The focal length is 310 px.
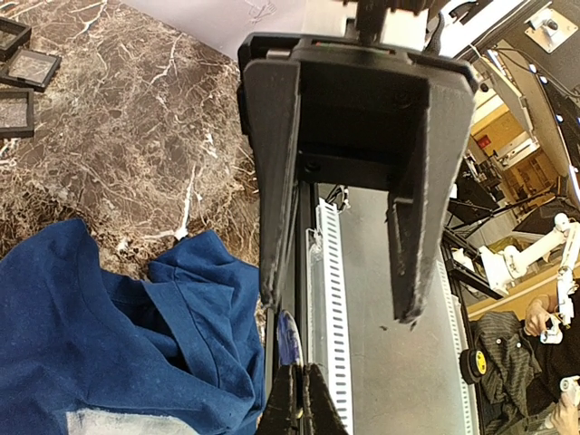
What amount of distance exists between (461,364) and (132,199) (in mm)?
659

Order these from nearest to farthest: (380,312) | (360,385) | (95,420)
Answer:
1. (95,420)
2. (360,385)
3. (380,312)

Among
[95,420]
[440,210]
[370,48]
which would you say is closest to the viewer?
[440,210]

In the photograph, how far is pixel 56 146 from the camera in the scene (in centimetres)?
26.5

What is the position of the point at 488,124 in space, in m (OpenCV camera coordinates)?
(2.905, -1.300, 3.624)

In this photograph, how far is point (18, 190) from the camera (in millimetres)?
220

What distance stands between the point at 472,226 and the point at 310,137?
397.1 centimetres

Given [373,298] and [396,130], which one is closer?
[396,130]

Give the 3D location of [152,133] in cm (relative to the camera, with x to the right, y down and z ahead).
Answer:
(-16.3, -10.3, 35.5)

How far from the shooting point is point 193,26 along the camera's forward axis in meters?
0.52

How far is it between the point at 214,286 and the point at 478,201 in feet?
12.30

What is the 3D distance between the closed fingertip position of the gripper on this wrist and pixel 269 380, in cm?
22.5

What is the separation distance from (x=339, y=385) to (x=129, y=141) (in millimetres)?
383

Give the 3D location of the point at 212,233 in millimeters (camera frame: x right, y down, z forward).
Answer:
(-65, 15, 279)

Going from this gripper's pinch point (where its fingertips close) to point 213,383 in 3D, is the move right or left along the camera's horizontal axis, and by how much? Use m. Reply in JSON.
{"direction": "left", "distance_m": 0.054}

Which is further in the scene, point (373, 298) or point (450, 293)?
point (450, 293)

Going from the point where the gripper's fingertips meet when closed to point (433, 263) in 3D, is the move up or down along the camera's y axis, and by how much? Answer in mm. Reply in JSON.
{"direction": "up", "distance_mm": 41}

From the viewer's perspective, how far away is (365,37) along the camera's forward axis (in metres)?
0.12

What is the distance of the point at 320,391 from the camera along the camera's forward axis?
0.247ft

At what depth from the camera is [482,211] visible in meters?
3.19

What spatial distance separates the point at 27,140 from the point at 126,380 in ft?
0.86

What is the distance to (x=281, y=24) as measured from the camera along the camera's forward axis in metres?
0.56

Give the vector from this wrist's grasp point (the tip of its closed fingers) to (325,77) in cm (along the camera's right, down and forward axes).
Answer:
(1.3, -10.4, 1.2)

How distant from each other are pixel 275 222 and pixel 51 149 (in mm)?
305

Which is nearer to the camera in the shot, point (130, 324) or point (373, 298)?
point (130, 324)

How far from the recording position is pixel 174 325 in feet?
0.70

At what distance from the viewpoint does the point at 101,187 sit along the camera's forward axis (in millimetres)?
281
